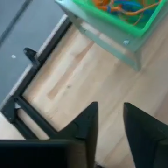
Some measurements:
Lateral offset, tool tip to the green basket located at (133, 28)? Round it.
2 inches to the right

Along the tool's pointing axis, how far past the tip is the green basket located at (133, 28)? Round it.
6 inches

